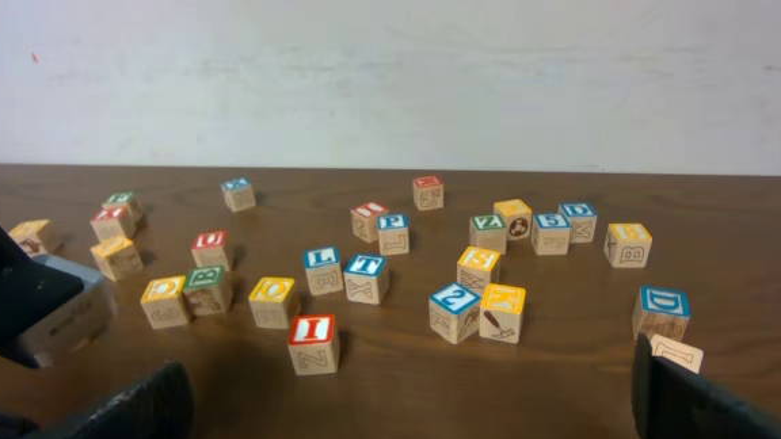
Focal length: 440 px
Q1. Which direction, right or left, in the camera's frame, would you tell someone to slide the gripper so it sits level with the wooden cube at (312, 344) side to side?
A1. left

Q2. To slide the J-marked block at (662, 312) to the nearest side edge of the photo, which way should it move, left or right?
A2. right

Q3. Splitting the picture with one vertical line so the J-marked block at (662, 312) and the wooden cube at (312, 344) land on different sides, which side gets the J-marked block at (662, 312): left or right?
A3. right

